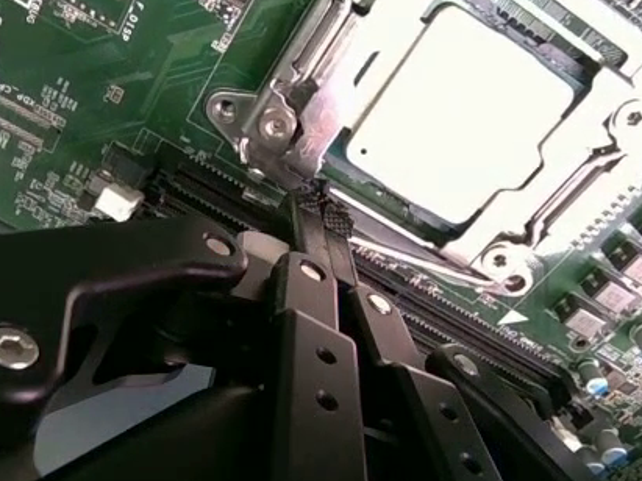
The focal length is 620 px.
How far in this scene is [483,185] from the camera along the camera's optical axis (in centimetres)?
15.8

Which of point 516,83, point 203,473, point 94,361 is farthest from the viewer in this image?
point 516,83

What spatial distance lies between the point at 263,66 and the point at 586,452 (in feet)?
0.54

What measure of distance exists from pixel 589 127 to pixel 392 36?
52mm

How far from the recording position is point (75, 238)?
0.297 feet

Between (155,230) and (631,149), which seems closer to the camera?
(155,230)

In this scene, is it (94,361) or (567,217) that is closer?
(94,361)

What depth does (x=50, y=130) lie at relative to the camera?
0.16 meters

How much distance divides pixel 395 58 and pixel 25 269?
9.5cm

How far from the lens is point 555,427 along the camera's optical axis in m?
0.19

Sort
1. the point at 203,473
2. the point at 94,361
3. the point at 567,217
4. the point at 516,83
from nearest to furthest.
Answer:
the point at 203,473 → the point at 94,361 → the point at 516,83 → the point at 567,217

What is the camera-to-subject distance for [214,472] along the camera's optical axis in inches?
2.84

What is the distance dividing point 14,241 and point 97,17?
8.0cm

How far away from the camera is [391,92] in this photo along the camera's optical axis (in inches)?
5.72

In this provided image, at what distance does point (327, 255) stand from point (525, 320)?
8.3cm

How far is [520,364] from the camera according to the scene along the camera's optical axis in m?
0.19

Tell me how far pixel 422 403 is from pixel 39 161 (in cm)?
12.1

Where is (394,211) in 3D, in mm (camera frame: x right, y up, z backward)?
(19, 8, -168)

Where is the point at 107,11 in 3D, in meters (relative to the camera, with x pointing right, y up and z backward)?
(-0.050, 0.054, -0.142)

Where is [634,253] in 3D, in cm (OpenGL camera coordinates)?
(8.2, -0.4, -17.0)

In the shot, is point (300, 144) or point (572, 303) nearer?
point (300, 144)

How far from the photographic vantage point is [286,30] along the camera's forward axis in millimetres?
145

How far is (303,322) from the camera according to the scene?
0.320 feet
